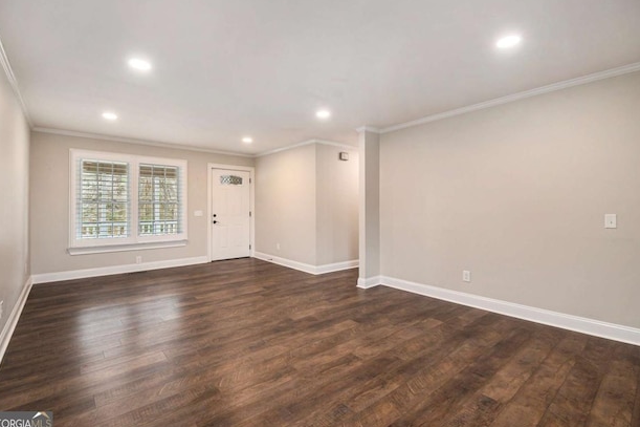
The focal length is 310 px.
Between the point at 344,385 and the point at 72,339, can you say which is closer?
the point at 344,385

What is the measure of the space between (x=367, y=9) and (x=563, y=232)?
2.89 m

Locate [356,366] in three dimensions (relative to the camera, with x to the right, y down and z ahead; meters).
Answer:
(0.29, 1.20, 2.44)

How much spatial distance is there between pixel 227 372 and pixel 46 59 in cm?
301

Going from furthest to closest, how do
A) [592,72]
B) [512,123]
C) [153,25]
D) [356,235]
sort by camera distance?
[356,235], [512,123], [592,72], [153,25]

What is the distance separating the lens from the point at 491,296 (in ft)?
12.2

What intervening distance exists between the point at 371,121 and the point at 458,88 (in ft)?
4.72

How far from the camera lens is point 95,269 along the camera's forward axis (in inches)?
214

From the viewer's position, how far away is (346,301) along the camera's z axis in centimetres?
408

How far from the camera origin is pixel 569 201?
3094mm

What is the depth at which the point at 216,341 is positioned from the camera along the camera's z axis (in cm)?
289

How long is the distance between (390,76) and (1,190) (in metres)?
3.58

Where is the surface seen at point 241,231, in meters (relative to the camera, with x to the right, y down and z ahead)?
(-1.84, 0.42, 7.31)

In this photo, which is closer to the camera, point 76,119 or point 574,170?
point 574,170

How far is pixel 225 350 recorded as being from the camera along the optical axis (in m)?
2.71

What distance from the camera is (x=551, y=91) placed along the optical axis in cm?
318

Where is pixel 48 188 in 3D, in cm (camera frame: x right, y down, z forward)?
(-438, -41, 504)

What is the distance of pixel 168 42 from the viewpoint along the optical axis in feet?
7.74

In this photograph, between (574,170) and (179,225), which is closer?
(574,170)

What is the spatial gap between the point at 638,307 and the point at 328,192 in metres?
4.24

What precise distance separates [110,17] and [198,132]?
128 inches

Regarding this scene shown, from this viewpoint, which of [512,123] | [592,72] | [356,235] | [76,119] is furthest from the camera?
[356,235]

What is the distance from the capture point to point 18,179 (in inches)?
142
